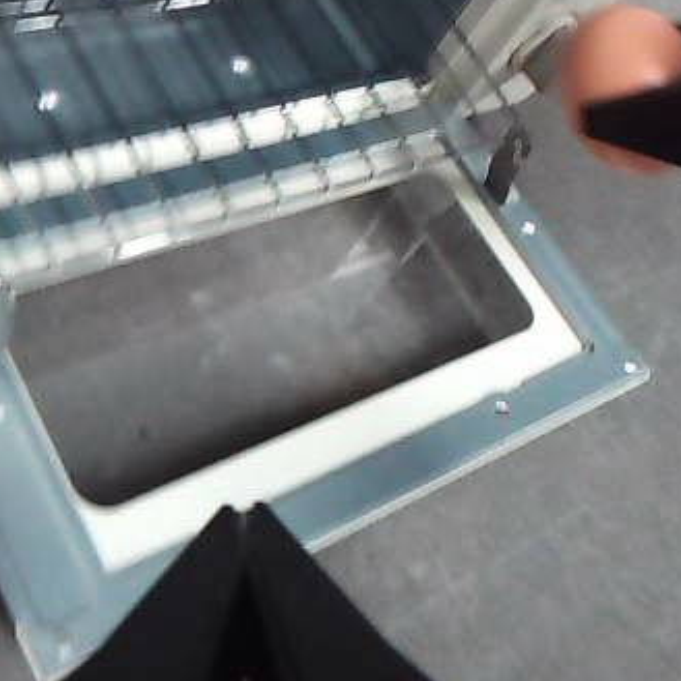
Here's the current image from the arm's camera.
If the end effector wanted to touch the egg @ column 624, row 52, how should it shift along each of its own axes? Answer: 4.4 inches right, 1.7 inches up and 7.4 inches forward
